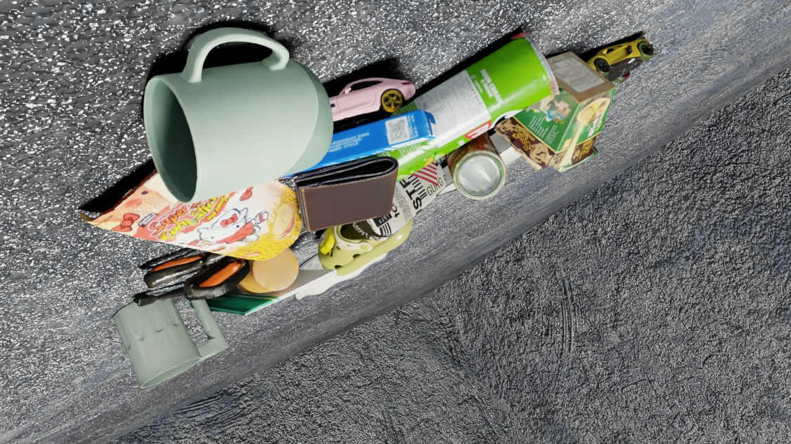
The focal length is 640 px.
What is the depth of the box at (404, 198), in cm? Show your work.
Edge pixels: (362, 235), (441, 166)
Actual size ≈ 14.1 cm
Size in pixels = √((441 − 362)² + (235 − 166)²) = 105 px
Distance = focal length × actual size / size in pixels = 640 × 14.1 / 105 = 85.9 cm
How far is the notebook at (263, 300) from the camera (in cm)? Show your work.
Edge pixels: (211, 310), (333, 271)
Actual size ≈ 19.0 cm
Size in pixels = √((333 − 211)² + (310 − 271)²) = 128 px
Distance = focal length × actual size / size in pixels = 640 × 19.0 / 128 = 95.0 cm
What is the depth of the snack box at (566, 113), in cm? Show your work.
Edge pixels: (599, 72), (528, 163)
Actual size ≈ 14.3 cm
Size in pixels = √((599 − 528)² + (163 − 72)²) = 115 px
Distance = focal length × actual size / size in pixels = 640 × 14.3 / 115 = 79.6 cm
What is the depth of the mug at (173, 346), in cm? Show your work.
Edge pixels: (126, 351), (212, 312)
Actual size ≈ 12.9 cm
Size in pixels = √((212 − 126)² + (351 − 312)²) = 94 px
Distance = focal length × actual size / size in pixels = 640 × 12.9 / 94 = 87.8 cm
